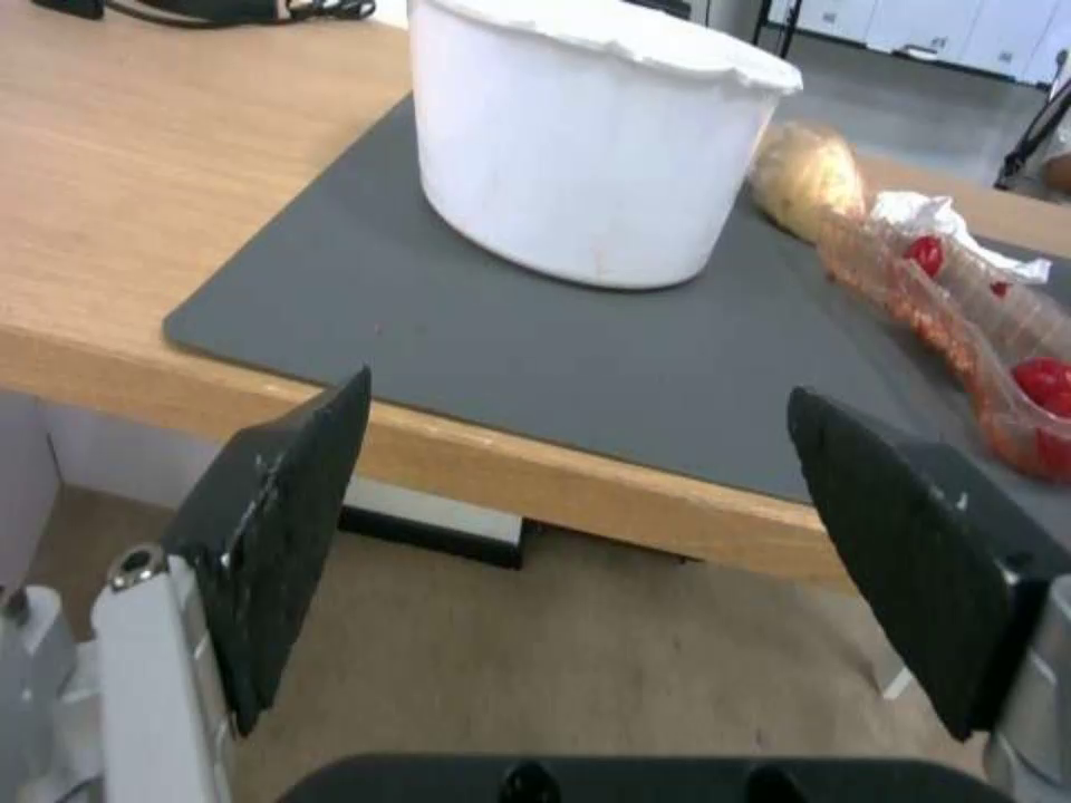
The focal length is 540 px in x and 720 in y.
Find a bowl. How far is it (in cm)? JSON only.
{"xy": [592, 145], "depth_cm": 25.1}
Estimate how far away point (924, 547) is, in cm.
8.7
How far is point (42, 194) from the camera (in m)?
0.266
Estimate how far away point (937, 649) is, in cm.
8.6
